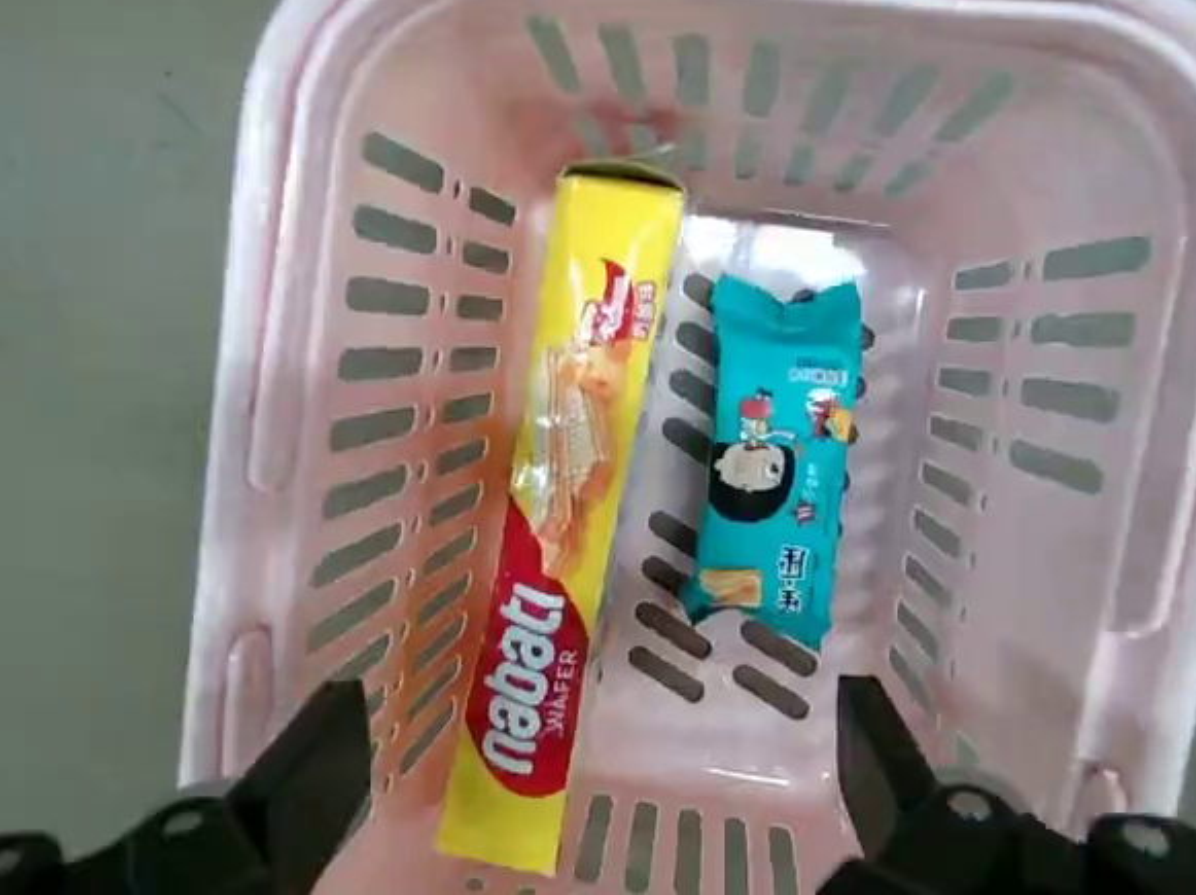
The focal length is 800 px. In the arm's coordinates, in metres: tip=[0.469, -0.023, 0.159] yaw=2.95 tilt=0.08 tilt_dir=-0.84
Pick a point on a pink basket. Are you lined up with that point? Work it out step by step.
Pink basket: at (1065, 138)
Where the gripper would land: (659, 520)
Gap right in the picture ≈ 0.100 m
Gap up in the picture ≈ 0.111 m
Picture right, in the arm's axes = (cos(yaw), sin(yaw)) = (cos(2.95), sin(2.95)) = (-0.982, 0.190)
Picture up, in the arm's axes = (-sin(yaw), cos(yaw)) = (-0.190, -0.982)
Move = gap right × picture right + gap up × picture up = 0.100 × (-0.982, 0.190) + 0.111 × (-0.190, -0.982) = (-0.119, -0.090) m
Target = tip + move = (0.469, -0.023) + (-0.119, -0.090) = (0.350, -0.113) m
Length of the move = √((-0.119)² + (-0.090)²) = 0.149 m
Lined up (within 0.02 m)? 0.149 ≥ 0.02, so no
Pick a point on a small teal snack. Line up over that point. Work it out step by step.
Small teal snack: at (789, 354)
Where the gripper would land: (659, 520)
Gap right in the picture ≈ 0.046 m
Gap up in the picture ≈ 0.063 m
Picture right, in the arm's axes = (cos(yaw), sin(yaw)) = (cos(2.95), sin(2.95)) = (-0.982, 0.190)
Picture up, in the arm's axes = (-sin(yaw), cos(yaw)) = (-0.190, -0.982)
Move = gap right × picture right + gap up × picture up = 0.046 × (-0.982, 0.190) + 0.063 × (-0.190, -0.982) = (-0.057, -0.053) m
Target = tip + move = (0.469, -0.023) + (-0.057, -0.053) = (0.412, -0.076) m
Length of the move = √((-0.057)² + (-0.053)²) = 0.078 m
Already lined up (within 0.02 m)? 0.078 ≥ 0.02, so no
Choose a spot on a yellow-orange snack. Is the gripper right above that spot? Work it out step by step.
Yellow-orange snack: at (616, 221)
Where the gripper would land: (659, 520)
Gap right in the picture ≈ -0.004 m
Gap up in the picture ≈ 0.098 m
Picture right, in the arm's axes = (cos(yaw), sin(yaw)) = (cos(2.95), sin(2.95)) = (-0.982, 0.190)
Picture up, in the arm's axes = (-sin(yaw), cos(yaw)) = (-0.190, -0.982)
Move = gap right × picture right + gap up × picture up = -0.004 × (-0.982, 0.190) + 0.098 × (-0.190, -0.982) = (-0.015, -0.097) m
Target = tip + move = (0.469, -0.023) + (-0.015, -0.097) = (0.454, -0.120) m
Length of the move = √((-0.015)² + (-0.097)²) = 0.098 m
Lined up (within 0.02 m)? 0.098 ≥ 0.02, so no
